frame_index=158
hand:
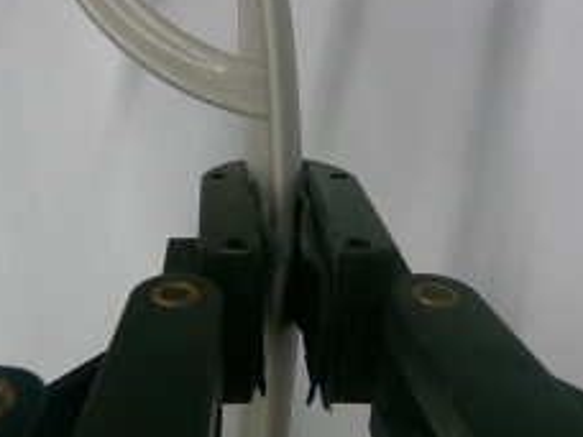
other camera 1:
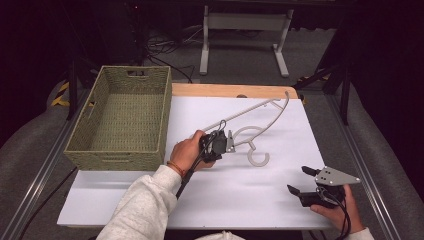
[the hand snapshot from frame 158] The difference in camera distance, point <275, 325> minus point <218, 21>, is -11 cm.
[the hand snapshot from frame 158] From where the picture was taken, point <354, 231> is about 9 cm away.
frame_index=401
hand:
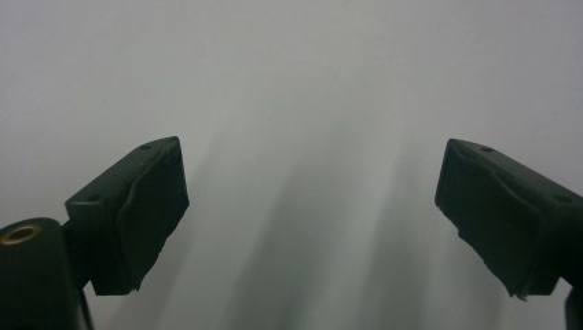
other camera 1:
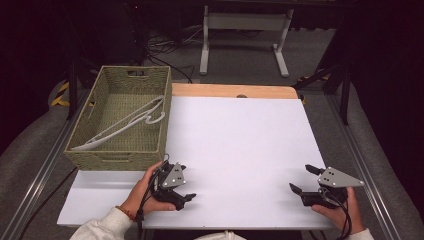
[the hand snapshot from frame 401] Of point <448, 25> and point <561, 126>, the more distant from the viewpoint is point <448, 25>.
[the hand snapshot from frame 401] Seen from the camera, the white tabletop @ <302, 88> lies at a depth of 16 cm.
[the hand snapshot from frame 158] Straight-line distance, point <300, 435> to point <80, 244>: 11 cm.
